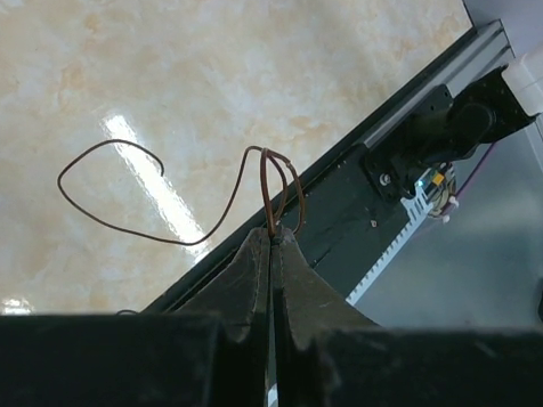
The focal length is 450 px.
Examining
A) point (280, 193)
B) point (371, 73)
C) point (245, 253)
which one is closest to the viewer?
point (245, 253)

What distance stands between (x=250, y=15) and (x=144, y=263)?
0.833 feet

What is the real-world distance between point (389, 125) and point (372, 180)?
7.9 centimetres

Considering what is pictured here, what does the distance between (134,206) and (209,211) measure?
67mm

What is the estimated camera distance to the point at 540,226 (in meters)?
0.72

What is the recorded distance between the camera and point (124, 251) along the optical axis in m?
0.35

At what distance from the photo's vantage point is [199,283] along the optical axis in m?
0.38

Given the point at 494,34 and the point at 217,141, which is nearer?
the point at 217,141

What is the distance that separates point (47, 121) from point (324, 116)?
0.27 meters

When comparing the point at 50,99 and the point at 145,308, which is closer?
the point at 50,99

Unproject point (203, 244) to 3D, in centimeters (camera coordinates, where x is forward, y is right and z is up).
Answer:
(38.6, -5.8, -3.5)

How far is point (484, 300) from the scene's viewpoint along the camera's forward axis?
615 millimetres

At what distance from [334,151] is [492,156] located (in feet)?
1.01

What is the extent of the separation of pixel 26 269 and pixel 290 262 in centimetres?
26.5

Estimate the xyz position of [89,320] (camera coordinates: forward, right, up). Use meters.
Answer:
(0.035, -0.014, -0.009)

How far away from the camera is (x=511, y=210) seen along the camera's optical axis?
672 millimetres

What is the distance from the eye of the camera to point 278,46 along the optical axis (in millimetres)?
443

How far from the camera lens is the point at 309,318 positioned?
76 mm

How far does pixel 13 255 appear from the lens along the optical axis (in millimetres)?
303

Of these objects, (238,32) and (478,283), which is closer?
(238,32)

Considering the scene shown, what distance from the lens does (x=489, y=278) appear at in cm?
62.8

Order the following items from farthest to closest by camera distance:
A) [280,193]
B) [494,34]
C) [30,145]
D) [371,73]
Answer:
[494,34] > [371,73] > [280,193] > [30,145]

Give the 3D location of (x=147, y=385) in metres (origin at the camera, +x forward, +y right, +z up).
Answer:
(0.032, -0.009, -0.013)
